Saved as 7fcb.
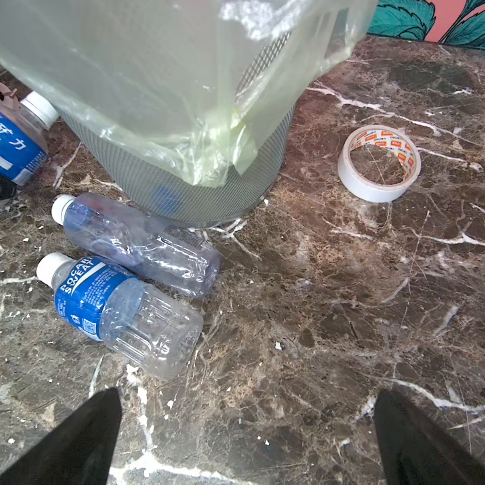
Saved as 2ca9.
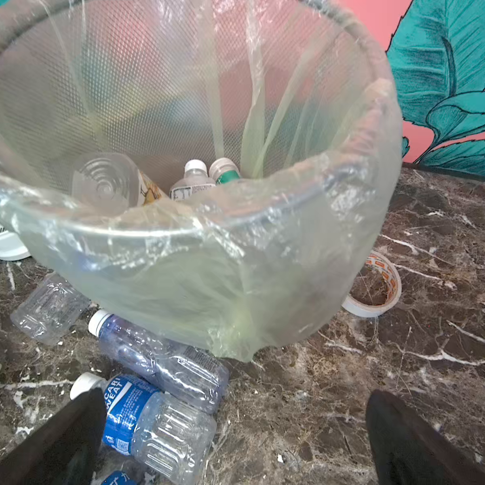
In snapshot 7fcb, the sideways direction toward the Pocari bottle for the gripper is left.
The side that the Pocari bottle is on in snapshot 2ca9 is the left.
